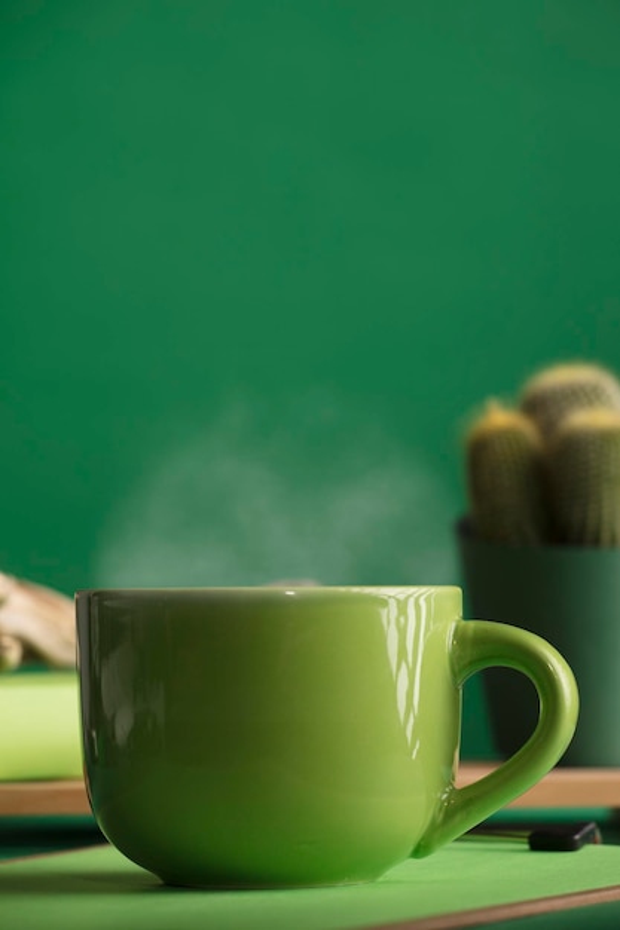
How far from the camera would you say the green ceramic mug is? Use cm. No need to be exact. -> 59
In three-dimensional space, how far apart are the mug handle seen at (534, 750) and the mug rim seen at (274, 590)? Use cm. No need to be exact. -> 9
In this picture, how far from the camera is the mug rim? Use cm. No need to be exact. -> 59
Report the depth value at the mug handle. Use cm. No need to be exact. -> 61
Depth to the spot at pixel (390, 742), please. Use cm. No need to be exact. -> 60
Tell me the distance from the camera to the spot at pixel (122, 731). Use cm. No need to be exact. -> 60
